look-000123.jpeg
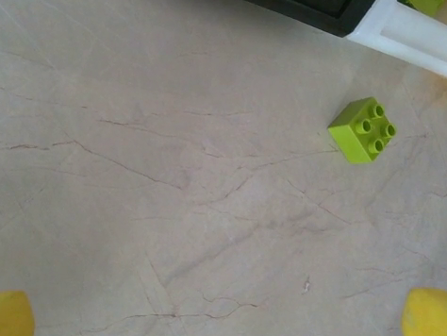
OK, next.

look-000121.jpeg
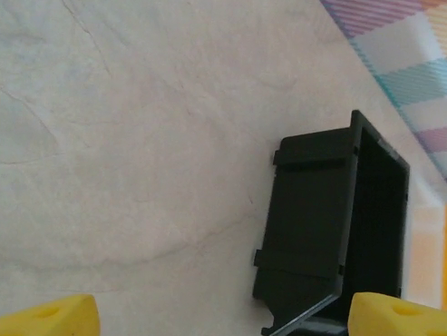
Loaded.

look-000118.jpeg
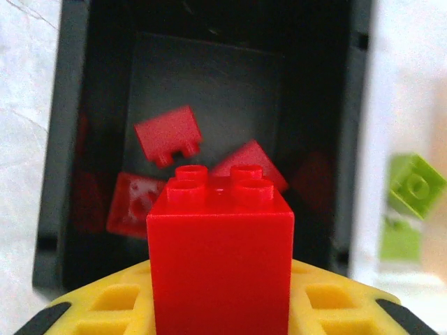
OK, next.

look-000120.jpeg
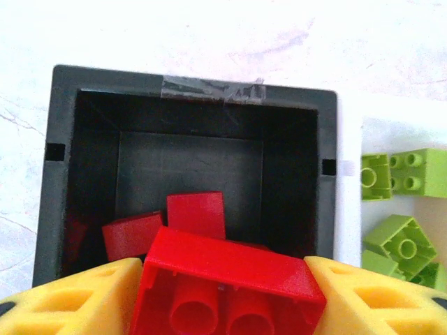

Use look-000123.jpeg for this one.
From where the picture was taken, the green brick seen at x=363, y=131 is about 23.3 centimeters away.
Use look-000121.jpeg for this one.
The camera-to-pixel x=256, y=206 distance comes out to 30.4 centimeters.
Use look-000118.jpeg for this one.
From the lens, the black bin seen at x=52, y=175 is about 9.5 centimeters away.
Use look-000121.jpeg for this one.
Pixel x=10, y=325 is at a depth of 7.1 centimeters.
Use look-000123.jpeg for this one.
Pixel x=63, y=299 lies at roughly 17.0 centimeters from the camera.
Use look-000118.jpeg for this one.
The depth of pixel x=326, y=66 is 12.6 centimeters.
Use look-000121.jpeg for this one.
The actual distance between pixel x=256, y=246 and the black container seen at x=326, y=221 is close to 6.7 centimeters.
